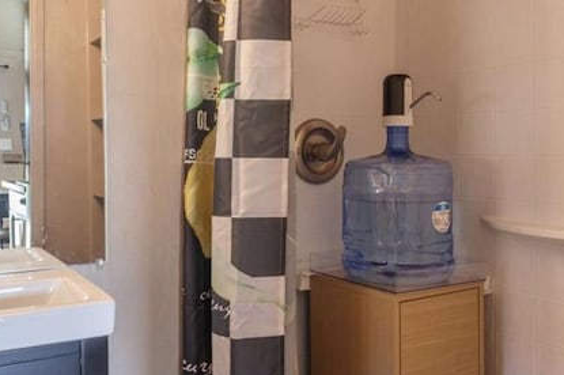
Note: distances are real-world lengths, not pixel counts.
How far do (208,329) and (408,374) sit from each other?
1.55ft

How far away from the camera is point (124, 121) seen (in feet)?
4.26

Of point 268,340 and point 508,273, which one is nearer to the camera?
point 268,340

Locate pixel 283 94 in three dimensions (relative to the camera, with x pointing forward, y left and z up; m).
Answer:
(1.16, 0.00, 0.20)

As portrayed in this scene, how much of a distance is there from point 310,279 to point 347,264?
111mm

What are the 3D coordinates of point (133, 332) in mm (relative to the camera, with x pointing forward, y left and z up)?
(1342, 364, -354)

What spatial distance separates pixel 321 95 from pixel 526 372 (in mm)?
919

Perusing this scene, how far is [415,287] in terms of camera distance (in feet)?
4.38

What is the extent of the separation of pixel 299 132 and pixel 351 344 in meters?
0.59

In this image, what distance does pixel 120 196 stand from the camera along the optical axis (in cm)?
131

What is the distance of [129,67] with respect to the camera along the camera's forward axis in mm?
1297

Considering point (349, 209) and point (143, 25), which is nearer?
point (143, 25)

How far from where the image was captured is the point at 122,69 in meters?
1.29

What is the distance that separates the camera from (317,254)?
1.62 m

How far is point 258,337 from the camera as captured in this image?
3.86ft

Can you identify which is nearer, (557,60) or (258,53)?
(258,53)

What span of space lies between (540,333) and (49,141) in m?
1.29

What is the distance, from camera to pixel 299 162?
157 cm

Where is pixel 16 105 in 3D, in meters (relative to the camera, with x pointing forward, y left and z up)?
(1.17, 0.59, 0.18)

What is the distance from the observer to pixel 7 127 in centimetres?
116

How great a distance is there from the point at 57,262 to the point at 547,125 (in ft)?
4.05
